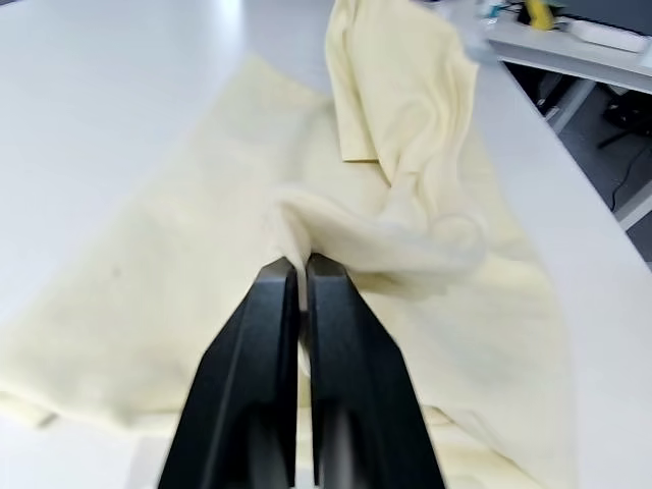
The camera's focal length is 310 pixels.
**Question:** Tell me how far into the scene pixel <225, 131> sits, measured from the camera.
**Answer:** 25.7 cm.

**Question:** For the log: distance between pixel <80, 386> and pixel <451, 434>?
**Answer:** 14.4 cm.

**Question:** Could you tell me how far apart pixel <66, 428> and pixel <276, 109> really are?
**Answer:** 27.7 cm.

